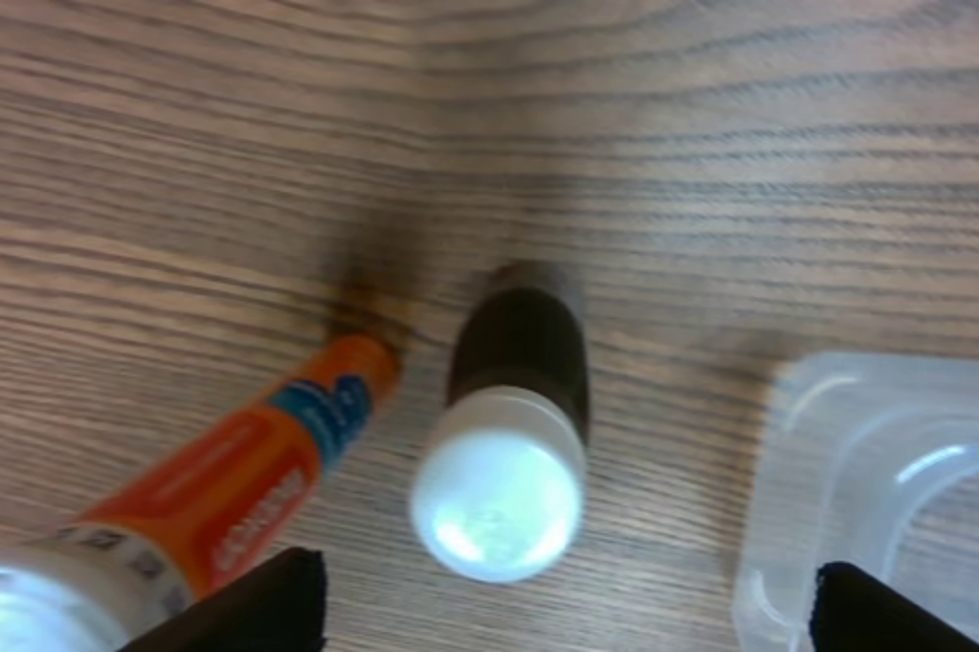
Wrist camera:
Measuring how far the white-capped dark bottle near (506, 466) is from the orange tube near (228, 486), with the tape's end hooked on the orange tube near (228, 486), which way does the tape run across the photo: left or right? Right
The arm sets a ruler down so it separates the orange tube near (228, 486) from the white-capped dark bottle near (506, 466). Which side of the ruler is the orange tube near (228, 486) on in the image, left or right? Left
